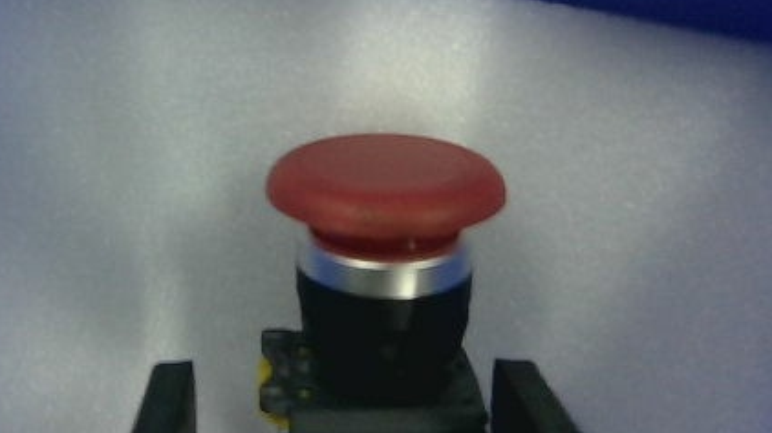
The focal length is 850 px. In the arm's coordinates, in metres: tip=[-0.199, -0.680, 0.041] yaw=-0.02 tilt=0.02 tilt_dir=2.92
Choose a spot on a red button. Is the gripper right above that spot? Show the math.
Red button: at (375, 194)
Spot straight below the gripper: (342, 408)
Error right in the picture ≈ 0.004 m
Error up in the picture ≈ 0.047 m
Picture right, in the arm's axes = (cos(yaw), sin(yaw)) = (cos(-0.02), sin(-0.02)) = (1.000, -0.020)
Picture up, in the arm's axes = (-sin(yaw), cos(yaw)) = (0.020, 1.000)
Move = error right * picture right + error up * picture up = 0.004 * (1.000, -0.020) + 0.047 * (0.020, 1.000) = (0.005, 0.047) m
Target = tip + move = (-0.199, -0.680) + (0.005, 0.047) = (-0.194, -0.633) m
Distance to move = sqrt(0.005^2 + 0.047^2) = 0.047 m
Lined up (within 0.02 m)? 0.047 >= 0.02, so no
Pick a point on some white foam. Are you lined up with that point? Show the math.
White foam: at (139, 66)
Spot straight below the gripper: (342, 408)
Error right in the picture ≈ -0.037 m
Error up in the picture ≈ 0.065 m
Picture right, in the arm's axes = (cos(yaw), sin(yaw)) = (cos(-0.02), sin(-0.02)) = (1.000, -0.020)
Picture up, in the arm's axes = (-sin(yaw), cos(yaw)) = (0.020, 1.000)
Move = error right * picture right + error up * picture up = -0.037 * (1.000, -0.020) + 0.065 * (0.020, 1.000) = (-0.036, 0.066) m
Target = tip + move = (-0.199, -0.680) + (-0.036, 0.066) = (-0.235, -0.614) m
Distance to move = sqrt((-0.036)^2 + 0.066^2) = 0.075 m
Lined up (within 0.02 m)? 0.075 >= 0.02, so no
